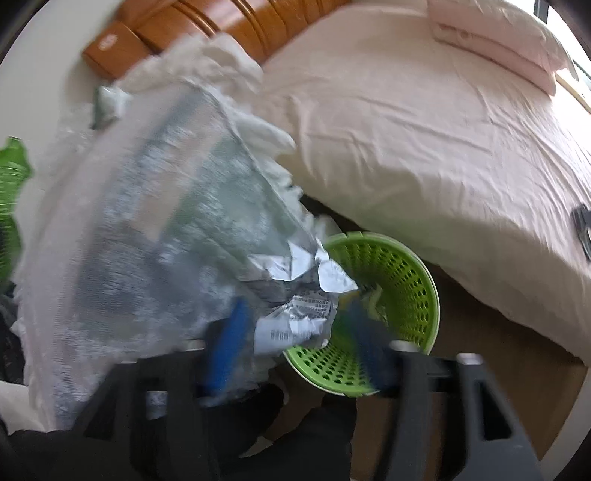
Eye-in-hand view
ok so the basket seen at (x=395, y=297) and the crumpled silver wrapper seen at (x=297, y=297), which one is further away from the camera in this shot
the basket
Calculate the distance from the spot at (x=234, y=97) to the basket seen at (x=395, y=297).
52.7 cm
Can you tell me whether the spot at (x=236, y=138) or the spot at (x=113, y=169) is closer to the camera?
the spot at (x=113, y=169)
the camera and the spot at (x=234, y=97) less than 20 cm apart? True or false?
false
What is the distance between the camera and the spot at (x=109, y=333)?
19.6 cm
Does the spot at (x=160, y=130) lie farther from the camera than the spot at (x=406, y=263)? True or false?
false
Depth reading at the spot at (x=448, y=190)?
37.5 cm
